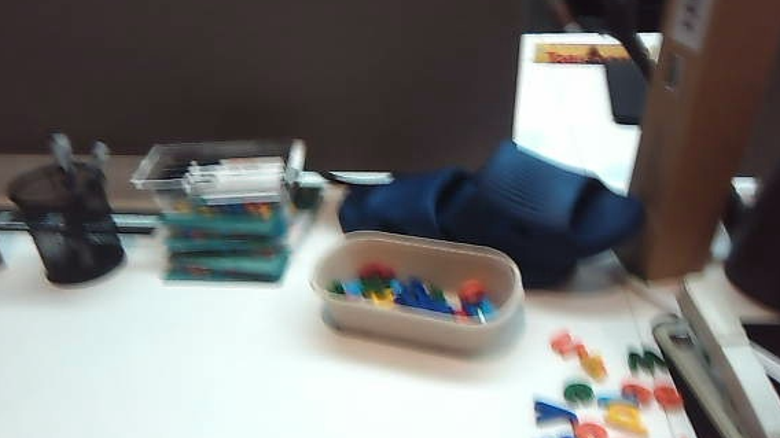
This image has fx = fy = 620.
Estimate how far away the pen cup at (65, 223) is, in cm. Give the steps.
Actual size ≈ 12.8 cm
Opposite edges: (50, 164), (81, 281)
Apparent size = sqrt((81 - 50)^2 + (281 - 164)^2) = 121 px
Depth = focal length * actual size / apparent size = 620 * 12.8 / 121 = 65.6 cm
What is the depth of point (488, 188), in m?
0.59
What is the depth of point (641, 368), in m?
0.53
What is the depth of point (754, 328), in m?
0.56
